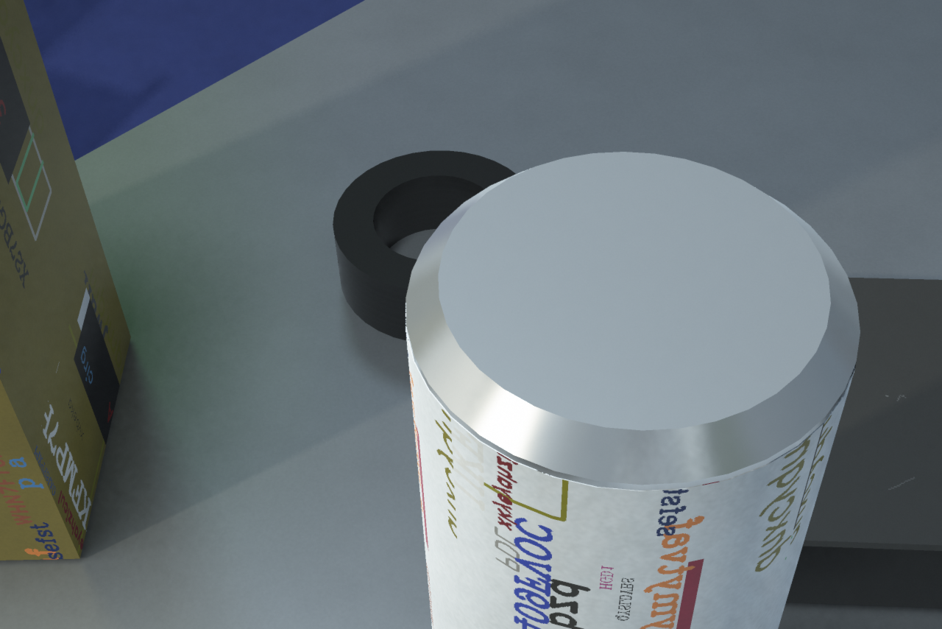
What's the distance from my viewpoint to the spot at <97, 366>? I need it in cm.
I'd say 29.7 centimetres.

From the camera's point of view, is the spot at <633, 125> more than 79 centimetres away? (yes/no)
no

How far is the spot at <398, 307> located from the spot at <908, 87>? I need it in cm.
That's roughly 18.0 centimetres.

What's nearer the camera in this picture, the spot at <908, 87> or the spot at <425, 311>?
It's the spot at <425, 311>.

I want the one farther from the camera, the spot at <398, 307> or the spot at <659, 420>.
The spot at <398, 307>.

